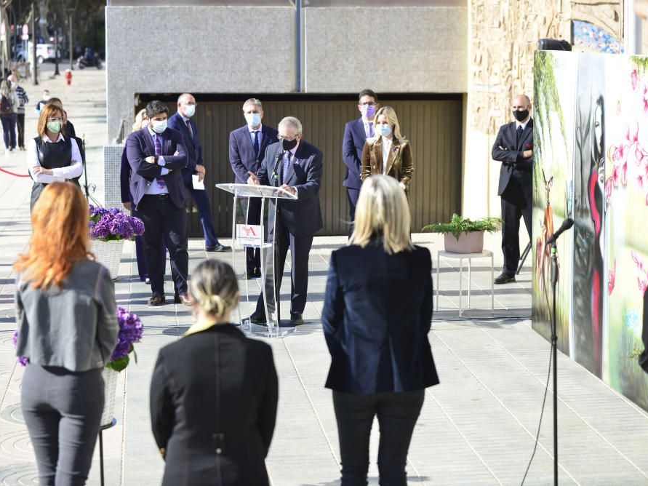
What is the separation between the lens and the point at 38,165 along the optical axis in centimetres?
1099

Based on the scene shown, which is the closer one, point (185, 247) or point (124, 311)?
point (124, 311)

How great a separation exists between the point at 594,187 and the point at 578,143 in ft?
1.58

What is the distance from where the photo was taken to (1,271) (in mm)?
13213

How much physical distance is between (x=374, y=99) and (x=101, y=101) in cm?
3894

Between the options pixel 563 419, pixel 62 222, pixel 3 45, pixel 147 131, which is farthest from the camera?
pixel 3 45

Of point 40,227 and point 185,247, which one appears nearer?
point 40,227

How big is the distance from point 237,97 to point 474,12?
3509 mm

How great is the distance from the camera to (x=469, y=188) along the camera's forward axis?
16.0 m

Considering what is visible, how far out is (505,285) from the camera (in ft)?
40.7

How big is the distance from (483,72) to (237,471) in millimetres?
11758

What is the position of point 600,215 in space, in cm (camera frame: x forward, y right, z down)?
(852, 210, -21)

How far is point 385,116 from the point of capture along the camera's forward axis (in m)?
11.0

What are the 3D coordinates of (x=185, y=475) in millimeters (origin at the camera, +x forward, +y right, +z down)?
(4265, -527, 886)

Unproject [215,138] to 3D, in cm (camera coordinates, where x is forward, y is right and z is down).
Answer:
(1569, -152, -146)

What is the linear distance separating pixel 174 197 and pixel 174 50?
15.8 ft

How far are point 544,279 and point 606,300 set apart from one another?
1.32m

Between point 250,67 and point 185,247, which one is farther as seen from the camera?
point 250,67

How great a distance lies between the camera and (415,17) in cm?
1559

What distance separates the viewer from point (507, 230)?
12.1 metres

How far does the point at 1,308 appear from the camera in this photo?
1128cm

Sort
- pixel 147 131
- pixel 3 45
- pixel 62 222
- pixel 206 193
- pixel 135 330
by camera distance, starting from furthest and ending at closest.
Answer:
pixel 3 45, pixel 206 193, pixel 147 131, pixel 135 330, pixel 62 222

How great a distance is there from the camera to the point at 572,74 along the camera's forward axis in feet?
29.5
